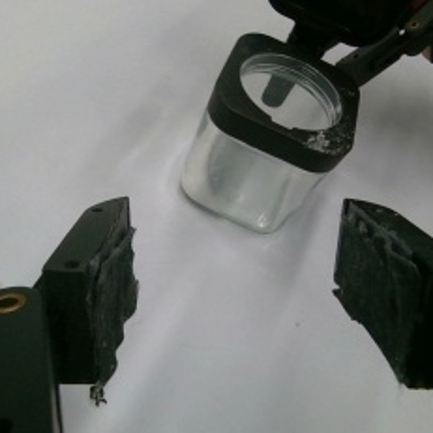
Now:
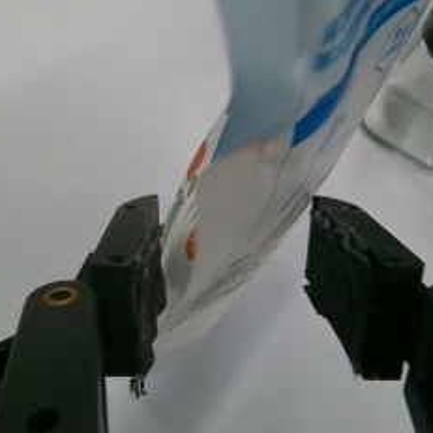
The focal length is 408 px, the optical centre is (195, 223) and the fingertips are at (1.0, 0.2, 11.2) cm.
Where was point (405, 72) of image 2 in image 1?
[209, 140]
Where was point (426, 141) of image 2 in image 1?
[259, 197]
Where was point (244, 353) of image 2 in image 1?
out of view
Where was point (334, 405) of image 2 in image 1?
out of view
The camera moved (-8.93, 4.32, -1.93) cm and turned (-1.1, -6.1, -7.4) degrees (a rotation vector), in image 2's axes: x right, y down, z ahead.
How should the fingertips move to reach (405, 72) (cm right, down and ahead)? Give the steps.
In image 1: (209, 140)
Lens distortion: small
Corrected for the turn = (209, 140) rotated by (1.1, 6.1, 7.4) degrees = (264, 136)
Shift in x = 264 - 405 = -141 px
Pixels from centre = 264 - 195 = 69 px
Depth = (focal length * move right - pixels from centre * move ahead) / shift = (408 * (-8.93) - 69 * (-1.93)) / (-141) = (-3643.44 - (-133.17)) / (-141) = -3510.27 / (-141) = 24.9 cm
Right of the camera ≈ 13.0 cm
Down from the camera ≈ -9.3 cm
Offset = (right, down, depth) - fingertips = (13.0, -9.3, 24.9) - (1.0, 0.2, 11.2) = (12.0, -9.5, 13.7) cm
Would closing now pinch that exact spot? no
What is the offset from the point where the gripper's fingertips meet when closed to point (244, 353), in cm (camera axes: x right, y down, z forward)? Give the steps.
In image 1: out of view, so can't triangulate
Depth by eye ≈ 18.5 cm
Right of the camera = (x - centre x) * depth / focal length = (244 - 195) * 18.5 / 408 = 2.2 cm
Down from the camera = (y - centre y) * depth / focal length = (353 - 223) * 18.5 / 408 = 5.9 cm
Offset = (right, down, depth) - fingertips = (2.2, 5.9, 18.5) - (1.0, 0.2, 11.2) = (1.2, 5.7, 7.3) cm
Would closing now pinch that exact spot? no
